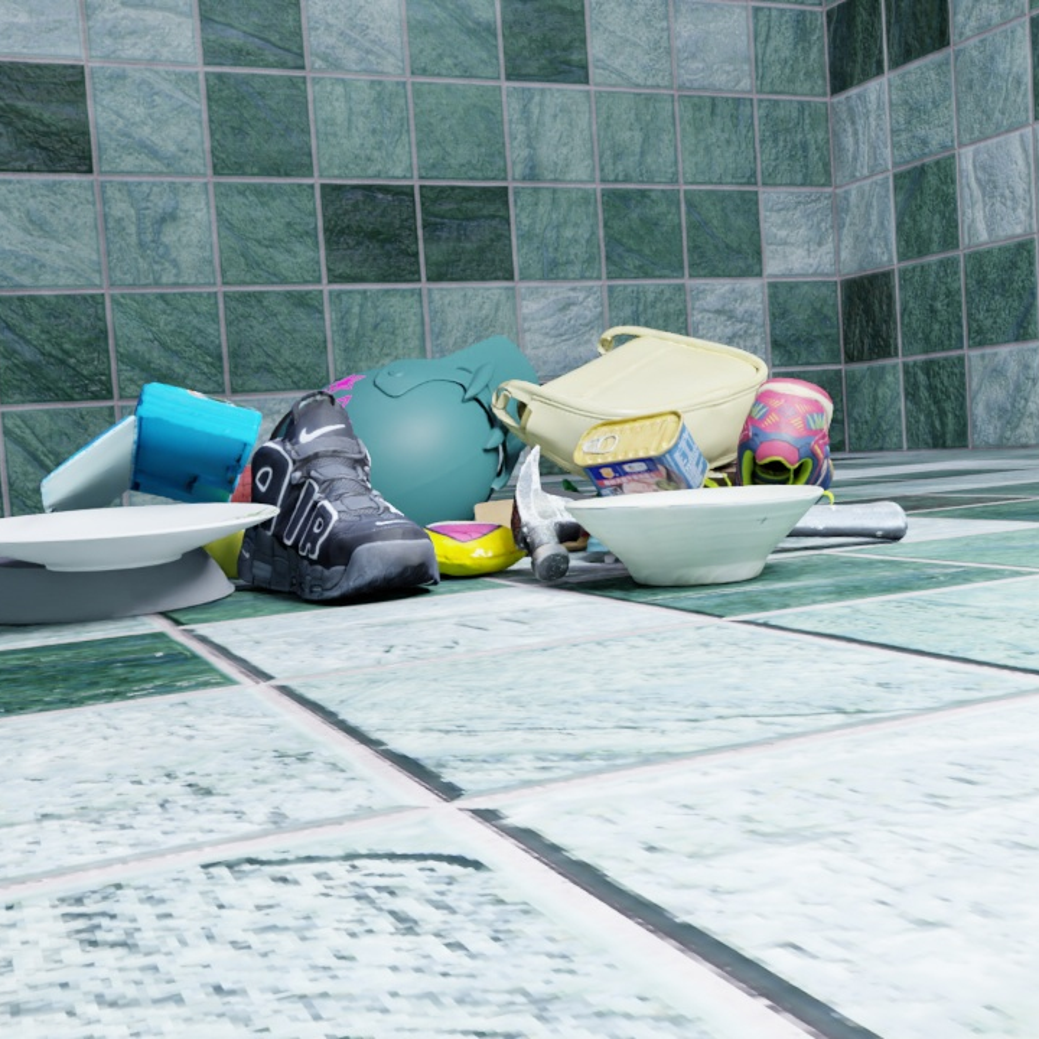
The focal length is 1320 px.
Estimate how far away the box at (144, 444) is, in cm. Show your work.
Opposite edges: (45, 476), (247, 465)
True size ≈ 16.3 cm
Apparent size = √((247 − 45)² + (476 − 465)²) = 202 px
Depth = focal length × true size / apparent size = 1320 × 16.3 / 202 = 106.5 cm
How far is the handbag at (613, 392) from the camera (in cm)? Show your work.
Opposite edges: (495, 392), (769, 376)
True size ≈ 25.6 cm
Apparent size = √((769 − 495)² + (392 − 376)²) = 274 px
Depth = focal length × true size / apparent size = 1320 × 25.6 / 274 = 123.3 cm
